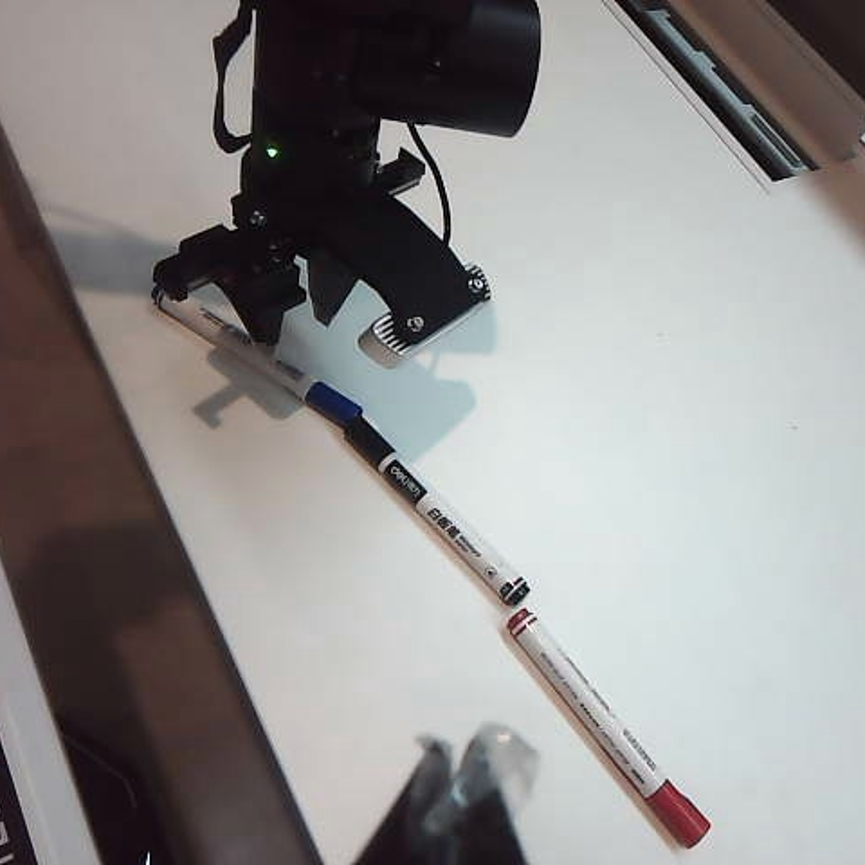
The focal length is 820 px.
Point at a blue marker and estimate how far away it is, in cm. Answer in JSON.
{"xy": [336, 406], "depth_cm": 48.8}
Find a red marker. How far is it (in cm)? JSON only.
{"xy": [667, 802], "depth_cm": 41.6}
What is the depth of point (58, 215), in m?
0.522
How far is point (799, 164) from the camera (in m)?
0.768
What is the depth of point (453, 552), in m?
0.471
